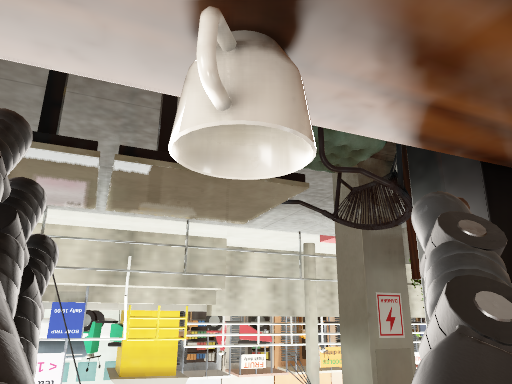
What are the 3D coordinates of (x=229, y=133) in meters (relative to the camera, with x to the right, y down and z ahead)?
(-0.018, -0.041, 0.269)

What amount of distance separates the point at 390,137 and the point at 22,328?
0.329 meters

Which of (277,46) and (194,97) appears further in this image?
(277,46)

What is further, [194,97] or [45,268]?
[194,97]

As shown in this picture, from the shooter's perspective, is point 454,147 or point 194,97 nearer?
point 194,97

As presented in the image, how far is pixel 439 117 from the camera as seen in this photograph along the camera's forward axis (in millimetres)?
323

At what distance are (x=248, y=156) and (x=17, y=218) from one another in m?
0.175

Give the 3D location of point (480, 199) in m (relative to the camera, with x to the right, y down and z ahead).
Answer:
(0.242, 0.008, 0.420)

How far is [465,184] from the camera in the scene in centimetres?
44.0

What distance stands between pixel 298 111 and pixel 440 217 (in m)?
0.106

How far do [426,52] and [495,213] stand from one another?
0.249 m

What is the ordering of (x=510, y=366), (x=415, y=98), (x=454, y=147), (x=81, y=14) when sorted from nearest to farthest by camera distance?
(x=510, y=366) → (x=81, y=14) → (x=415, y=98) → (x=454, y=147)

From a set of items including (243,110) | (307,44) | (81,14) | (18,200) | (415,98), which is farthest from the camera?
(415,98)

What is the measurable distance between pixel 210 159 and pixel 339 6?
120 millimetres

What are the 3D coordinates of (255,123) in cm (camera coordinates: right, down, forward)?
(0.0, -3.3, 18.9)

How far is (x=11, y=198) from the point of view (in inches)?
4.53

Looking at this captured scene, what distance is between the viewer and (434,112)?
1.034 feet

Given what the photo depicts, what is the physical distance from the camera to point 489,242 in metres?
0.111

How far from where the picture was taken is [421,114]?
319 mm

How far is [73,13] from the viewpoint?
21.5 cm

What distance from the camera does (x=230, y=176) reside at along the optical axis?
0.871ft

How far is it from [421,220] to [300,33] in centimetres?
14.4

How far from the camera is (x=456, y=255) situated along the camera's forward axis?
105mm
